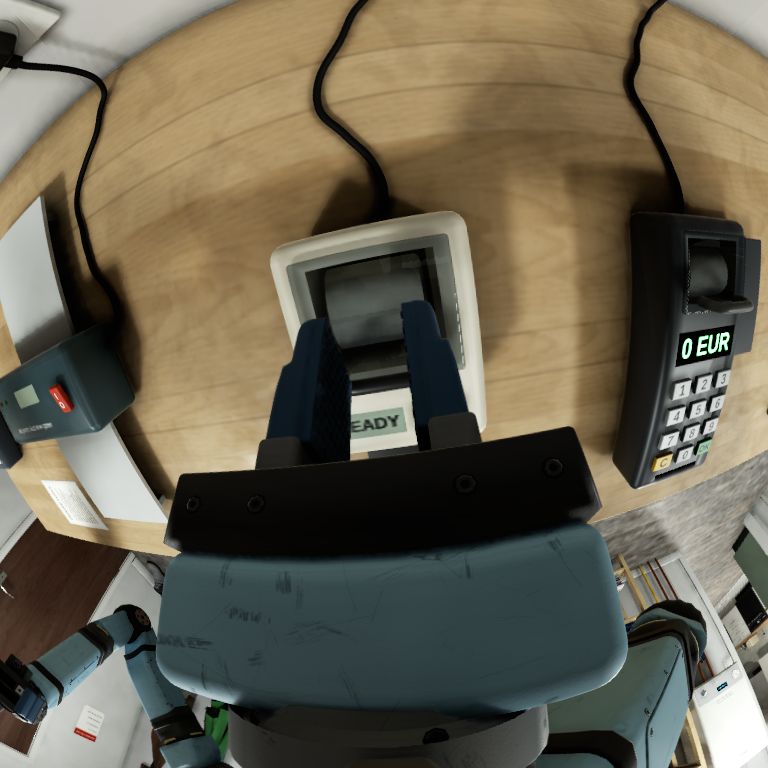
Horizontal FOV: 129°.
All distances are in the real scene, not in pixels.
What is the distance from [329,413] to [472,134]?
222mm

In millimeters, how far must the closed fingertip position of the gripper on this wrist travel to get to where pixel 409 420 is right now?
87

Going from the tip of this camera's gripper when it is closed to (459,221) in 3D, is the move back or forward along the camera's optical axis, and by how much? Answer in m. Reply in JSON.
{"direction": "forward", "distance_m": 0.028}

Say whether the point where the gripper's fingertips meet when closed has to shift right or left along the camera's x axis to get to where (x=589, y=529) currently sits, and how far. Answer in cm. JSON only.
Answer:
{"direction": "right", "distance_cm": 4.1}

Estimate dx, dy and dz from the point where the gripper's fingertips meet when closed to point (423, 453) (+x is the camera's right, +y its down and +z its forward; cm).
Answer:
(1.2, 2.8, -6.3)

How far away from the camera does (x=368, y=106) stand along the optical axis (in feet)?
0.613

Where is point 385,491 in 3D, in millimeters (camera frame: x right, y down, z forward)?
(0, 21, 63)

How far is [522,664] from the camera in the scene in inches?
1.46

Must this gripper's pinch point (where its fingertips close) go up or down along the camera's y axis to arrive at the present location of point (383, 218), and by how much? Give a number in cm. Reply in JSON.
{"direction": "up", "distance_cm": 10.4}

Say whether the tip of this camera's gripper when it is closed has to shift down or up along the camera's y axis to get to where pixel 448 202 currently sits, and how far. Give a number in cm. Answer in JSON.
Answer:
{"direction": "up", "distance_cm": 11.6}

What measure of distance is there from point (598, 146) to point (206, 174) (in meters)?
0.310

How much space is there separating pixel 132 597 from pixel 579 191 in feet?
10.750

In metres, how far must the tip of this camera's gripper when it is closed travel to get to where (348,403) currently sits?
0.023

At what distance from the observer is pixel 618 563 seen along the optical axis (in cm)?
182.9

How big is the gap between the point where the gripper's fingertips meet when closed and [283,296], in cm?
7.7

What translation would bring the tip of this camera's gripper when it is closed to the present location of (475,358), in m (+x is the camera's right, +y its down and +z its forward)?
(0.056, -0.001, 0.059)

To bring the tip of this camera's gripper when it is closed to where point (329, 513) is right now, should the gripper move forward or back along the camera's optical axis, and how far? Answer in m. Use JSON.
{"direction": "back", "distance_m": 0.068}

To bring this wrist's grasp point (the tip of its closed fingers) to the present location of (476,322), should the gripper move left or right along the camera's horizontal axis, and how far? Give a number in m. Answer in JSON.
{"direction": "right", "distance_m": 0.055}

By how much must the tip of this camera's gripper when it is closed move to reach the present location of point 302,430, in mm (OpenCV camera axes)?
(-17, 26, -44)

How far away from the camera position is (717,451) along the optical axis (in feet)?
1.008
